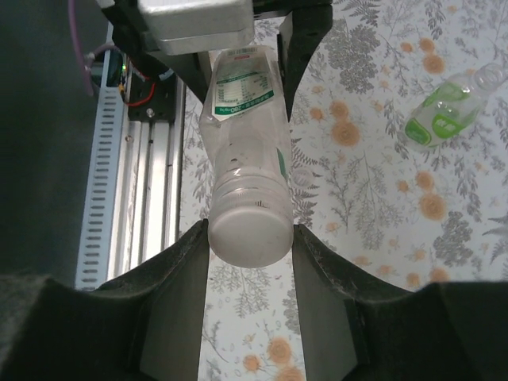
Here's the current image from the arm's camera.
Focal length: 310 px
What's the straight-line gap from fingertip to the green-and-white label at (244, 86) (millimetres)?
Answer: The green-and-white label at (244, 86) is 108 millimetres away.
